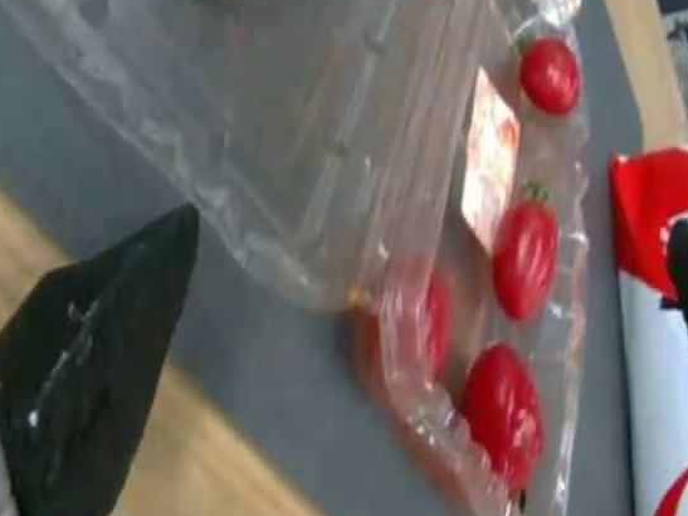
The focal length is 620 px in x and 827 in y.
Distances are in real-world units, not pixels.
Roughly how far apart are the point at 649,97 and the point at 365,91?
0.465 meters

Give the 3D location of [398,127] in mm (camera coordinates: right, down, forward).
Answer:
(17, -31, 189)

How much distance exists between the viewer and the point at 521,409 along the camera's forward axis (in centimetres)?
17.7

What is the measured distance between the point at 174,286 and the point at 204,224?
0.020 m

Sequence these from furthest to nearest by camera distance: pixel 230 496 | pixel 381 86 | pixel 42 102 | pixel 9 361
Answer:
pixel 381 86
pixel 230 496
pixel 42 102
pixel 9 361

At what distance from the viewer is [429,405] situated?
14.0cm

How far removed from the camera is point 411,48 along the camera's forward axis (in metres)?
0.206

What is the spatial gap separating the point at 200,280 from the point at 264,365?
0.072ft

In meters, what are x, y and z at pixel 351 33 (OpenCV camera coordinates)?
(0.003, -0.050, 0.181)

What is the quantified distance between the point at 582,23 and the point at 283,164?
302mm

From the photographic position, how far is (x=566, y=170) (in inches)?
9.40

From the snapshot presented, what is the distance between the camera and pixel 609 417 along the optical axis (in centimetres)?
32.9

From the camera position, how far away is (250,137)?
0.477ft

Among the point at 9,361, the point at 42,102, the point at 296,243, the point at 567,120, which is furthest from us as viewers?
the point at 567,120

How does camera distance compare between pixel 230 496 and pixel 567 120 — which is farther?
pixel 567 120

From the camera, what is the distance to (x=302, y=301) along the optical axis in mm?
152

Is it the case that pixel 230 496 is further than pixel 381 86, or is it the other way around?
pixel 381 86

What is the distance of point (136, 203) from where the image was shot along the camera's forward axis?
12.0 centimetres

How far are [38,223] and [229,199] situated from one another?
0.042 metres

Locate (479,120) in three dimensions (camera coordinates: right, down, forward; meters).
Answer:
(0.050, -0.038, 0.220)

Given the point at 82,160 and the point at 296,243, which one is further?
the point at 296,243

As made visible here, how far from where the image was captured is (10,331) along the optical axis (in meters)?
0.088

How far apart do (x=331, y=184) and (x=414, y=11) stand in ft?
0.237
